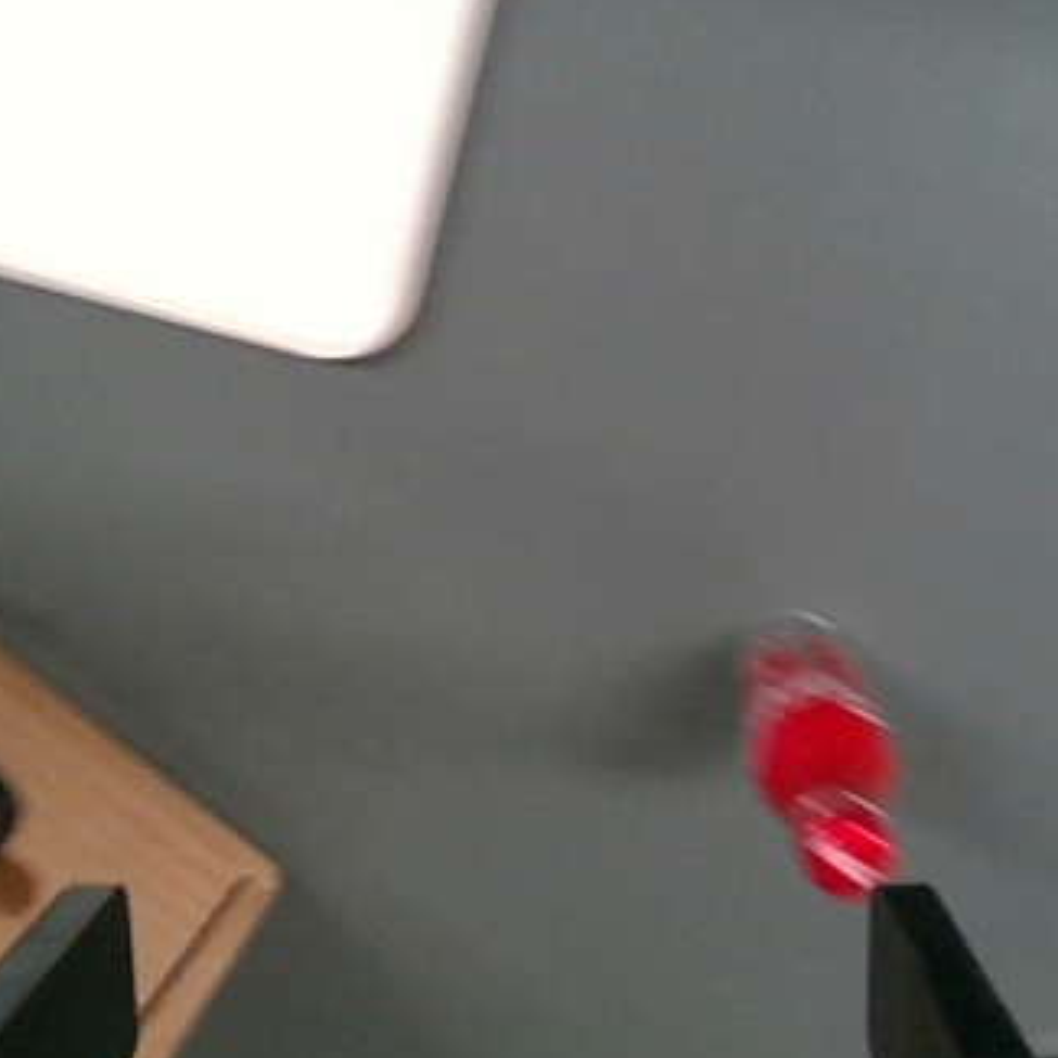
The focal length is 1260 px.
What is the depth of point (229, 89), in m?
0.547
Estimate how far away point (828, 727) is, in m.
0.460
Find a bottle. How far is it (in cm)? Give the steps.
Location: (818, 753)
Endpoints: (760, 797), (888, 725)
Size in pixels = sqrt((888 - 760)^2 + (797 - 725)^2) = 147 px
Real size: about 5.5 cm
Depth = focal length * real size / size in pixels = 1260 * 5.5 / 147 = 47.1 cm
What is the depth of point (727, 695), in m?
0.585
